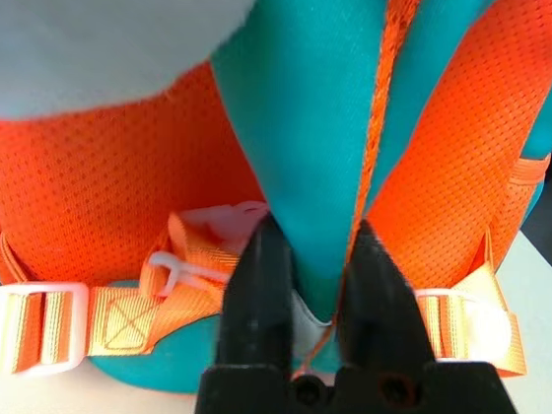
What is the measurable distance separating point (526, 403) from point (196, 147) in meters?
0.217

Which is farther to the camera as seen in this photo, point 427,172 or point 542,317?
point 542,317

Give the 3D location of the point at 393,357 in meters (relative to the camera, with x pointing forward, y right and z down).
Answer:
(0.073, 0.022, 0.028)

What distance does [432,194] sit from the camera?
14.2cm

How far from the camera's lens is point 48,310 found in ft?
0.435

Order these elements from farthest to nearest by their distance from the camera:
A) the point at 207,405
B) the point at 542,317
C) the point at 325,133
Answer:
1. the point at 542,317
2. the point at 325,133
3. the point at 207,405

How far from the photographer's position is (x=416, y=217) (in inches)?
5.81

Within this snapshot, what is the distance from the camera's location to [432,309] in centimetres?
15.4

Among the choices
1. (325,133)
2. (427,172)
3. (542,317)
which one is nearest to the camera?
(325,133)

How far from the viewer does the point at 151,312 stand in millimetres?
141

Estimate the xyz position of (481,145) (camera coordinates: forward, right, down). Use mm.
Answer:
(132, 71, -21)

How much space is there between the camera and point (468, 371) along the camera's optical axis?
6.5 cm

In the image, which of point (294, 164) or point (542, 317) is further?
point (542, 317)

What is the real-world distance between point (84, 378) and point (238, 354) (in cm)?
14.9

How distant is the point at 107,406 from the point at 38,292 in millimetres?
77

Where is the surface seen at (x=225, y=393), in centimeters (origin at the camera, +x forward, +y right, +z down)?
(6.1, -0.8, 2.9)

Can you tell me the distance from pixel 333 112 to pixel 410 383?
0.053 meters

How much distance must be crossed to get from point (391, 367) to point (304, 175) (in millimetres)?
44

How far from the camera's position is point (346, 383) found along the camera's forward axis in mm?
63

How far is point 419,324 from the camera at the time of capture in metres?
0.080

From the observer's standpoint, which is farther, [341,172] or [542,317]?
[542,317]

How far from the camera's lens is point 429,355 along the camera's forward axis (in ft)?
0.243
